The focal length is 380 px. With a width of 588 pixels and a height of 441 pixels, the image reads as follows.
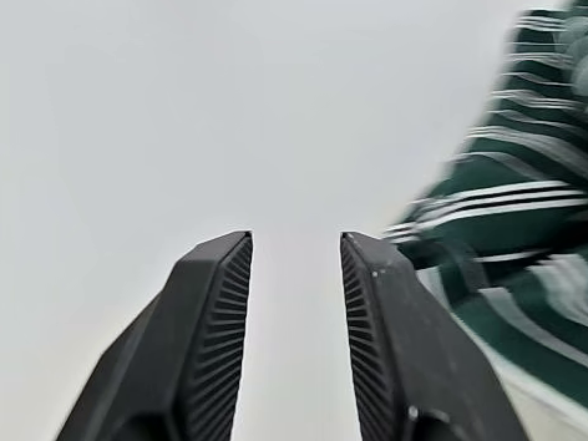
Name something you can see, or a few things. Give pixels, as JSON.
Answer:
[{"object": "shirt", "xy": [578, 216]}]

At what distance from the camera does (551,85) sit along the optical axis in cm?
23.0

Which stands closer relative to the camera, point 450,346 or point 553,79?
point 450,346

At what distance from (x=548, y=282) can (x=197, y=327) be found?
0.144 metres

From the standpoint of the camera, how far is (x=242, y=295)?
80mm

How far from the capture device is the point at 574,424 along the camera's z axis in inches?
4.76

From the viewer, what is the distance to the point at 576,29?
0.251 meters

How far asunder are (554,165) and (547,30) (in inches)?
5.27

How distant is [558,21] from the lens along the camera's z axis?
0.265 m

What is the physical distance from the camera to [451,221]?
0.169m

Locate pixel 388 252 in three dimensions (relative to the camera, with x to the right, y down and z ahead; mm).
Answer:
(19, 7, 76)

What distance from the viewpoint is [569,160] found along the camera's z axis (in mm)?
190

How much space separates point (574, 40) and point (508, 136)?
0.109 metres

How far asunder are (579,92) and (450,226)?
0.457 ft

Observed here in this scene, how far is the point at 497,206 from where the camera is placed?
6.80 inches

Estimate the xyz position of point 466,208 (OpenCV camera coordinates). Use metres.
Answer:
(0.080, -0.006, 0.173)
